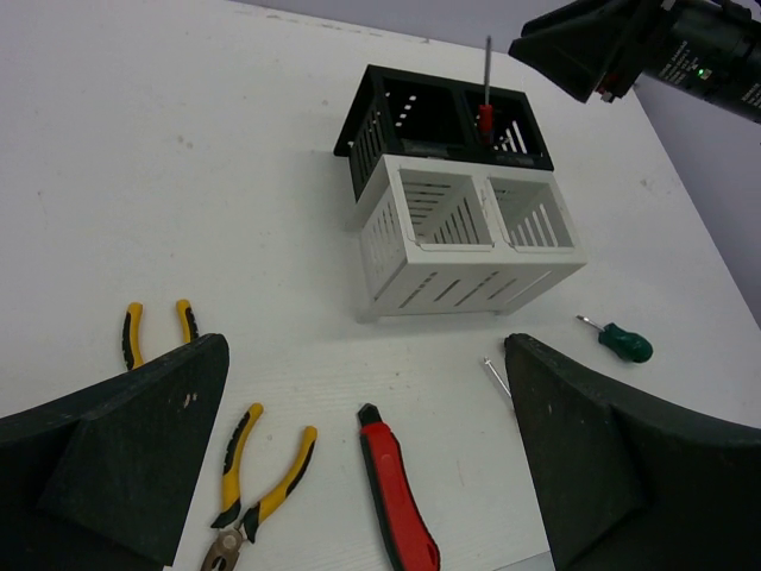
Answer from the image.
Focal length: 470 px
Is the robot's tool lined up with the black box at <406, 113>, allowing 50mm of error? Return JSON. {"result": false}
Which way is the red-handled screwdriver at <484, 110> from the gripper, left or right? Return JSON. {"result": "right"}
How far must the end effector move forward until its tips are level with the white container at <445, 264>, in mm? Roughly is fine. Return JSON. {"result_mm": 168}
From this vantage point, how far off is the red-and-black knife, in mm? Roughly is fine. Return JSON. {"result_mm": 376}
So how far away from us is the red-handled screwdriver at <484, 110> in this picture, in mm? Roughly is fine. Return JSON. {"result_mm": 477}
